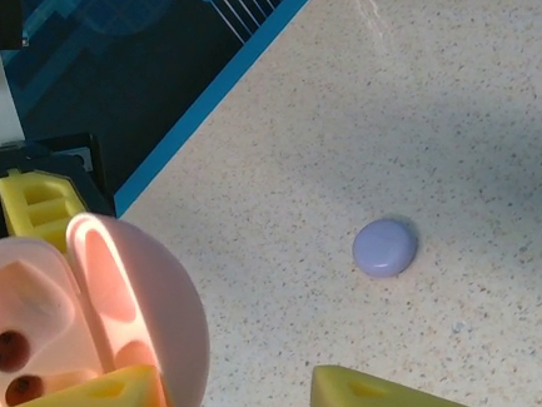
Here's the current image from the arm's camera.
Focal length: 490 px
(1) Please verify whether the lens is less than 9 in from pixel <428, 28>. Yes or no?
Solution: No.
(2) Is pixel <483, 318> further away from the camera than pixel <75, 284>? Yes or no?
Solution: Yes.
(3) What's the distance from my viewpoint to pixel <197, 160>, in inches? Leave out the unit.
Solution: 25.4
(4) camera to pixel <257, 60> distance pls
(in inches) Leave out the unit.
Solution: 27.8
